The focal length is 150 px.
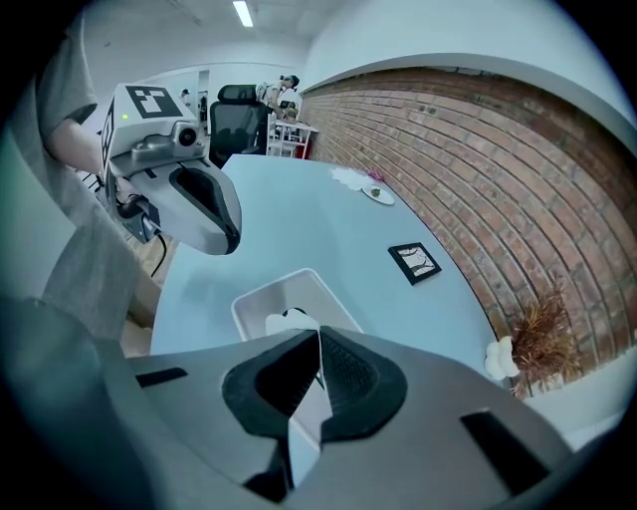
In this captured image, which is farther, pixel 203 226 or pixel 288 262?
pixel 288 262

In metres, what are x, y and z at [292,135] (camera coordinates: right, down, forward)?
(-0.419, -1.736, 1.858)

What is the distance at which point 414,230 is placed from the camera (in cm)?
49.7

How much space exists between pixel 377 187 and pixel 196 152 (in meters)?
0.677

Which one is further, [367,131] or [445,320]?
[367,131]

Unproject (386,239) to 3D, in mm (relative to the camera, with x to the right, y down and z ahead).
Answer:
(190, -42, 411)

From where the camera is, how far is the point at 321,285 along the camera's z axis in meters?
0.214

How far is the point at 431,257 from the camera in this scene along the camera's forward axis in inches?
15.87

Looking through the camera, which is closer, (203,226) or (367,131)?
(203,226)

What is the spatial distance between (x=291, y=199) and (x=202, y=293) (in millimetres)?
331

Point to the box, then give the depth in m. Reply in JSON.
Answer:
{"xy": [262, 296], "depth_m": 0.180}

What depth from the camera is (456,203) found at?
1.395 ft

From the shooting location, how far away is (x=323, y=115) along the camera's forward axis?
159.2 cm

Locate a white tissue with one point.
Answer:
(288, 324)

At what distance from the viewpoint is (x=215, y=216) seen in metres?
0.108

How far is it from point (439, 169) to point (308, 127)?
86.79 inches

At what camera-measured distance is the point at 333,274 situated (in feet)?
0.961

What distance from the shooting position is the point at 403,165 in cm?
63.7

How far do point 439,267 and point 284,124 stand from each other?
2404mm
